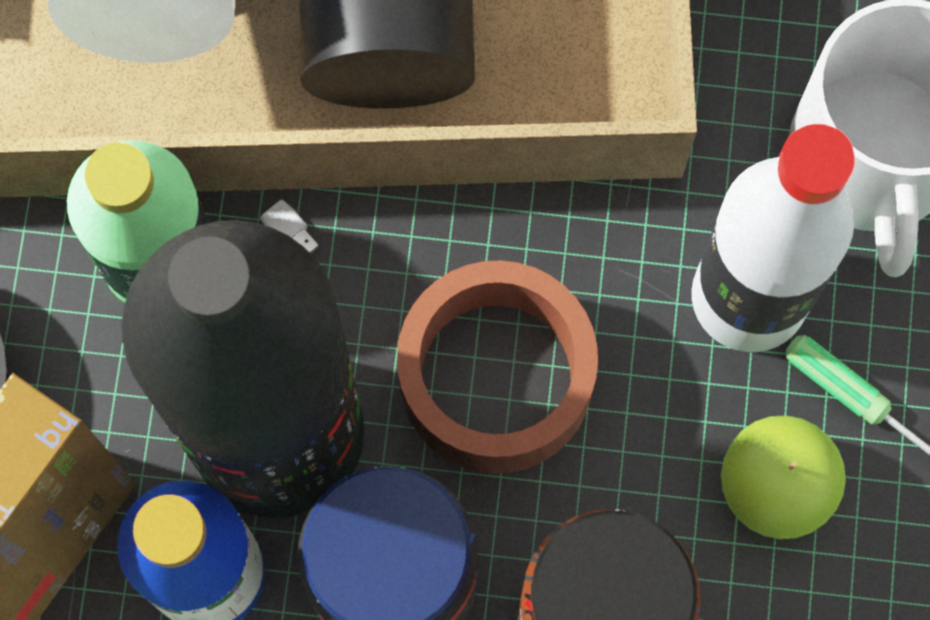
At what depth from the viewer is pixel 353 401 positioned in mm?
1030

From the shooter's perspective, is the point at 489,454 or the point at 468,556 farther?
the point at 489,454

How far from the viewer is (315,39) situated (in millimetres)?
1106

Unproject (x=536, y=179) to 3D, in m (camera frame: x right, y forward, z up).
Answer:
(0.037, 1.162, 0.067)

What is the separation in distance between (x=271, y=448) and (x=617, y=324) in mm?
262

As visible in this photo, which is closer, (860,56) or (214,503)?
(214,503)

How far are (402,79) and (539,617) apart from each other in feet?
1.004

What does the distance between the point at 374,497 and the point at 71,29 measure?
273 mm

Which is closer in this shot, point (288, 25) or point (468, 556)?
point (468, 556)

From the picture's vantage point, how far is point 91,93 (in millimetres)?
1174

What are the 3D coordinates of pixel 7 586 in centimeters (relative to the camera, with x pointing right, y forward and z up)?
(-20.8, 102.0, -12.6)

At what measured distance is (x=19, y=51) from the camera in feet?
3.871

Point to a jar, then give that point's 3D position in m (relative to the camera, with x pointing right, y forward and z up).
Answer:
[388, 549], at (-0.034, 1.007, -0.108)

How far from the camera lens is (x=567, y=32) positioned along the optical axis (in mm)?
1182

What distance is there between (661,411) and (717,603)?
0.100m

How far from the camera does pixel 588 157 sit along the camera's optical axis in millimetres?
1128

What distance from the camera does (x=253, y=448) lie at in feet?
3.072

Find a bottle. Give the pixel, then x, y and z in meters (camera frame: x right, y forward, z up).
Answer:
(247, 364), at (-0.084, 0.870, -0.021)

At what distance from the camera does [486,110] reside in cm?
117.2
